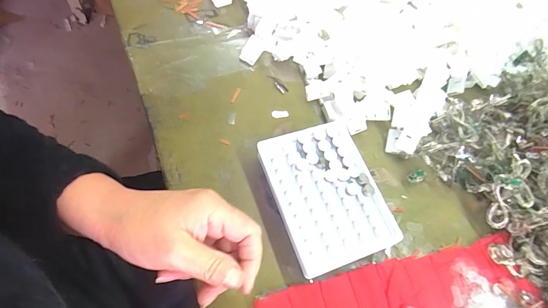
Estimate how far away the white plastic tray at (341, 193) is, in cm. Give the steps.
Edge pixels: (300, 130), (353, 262)
Real size ≈ 13.6 cm
Apparent size = √((353 - 300)² + (262 - 130)²) = 142 px
Focal length ≈ 320 px
Distance from the camera = focal length · real size / apparent size = 320 · 13.6 / 142 = 30.6 cm
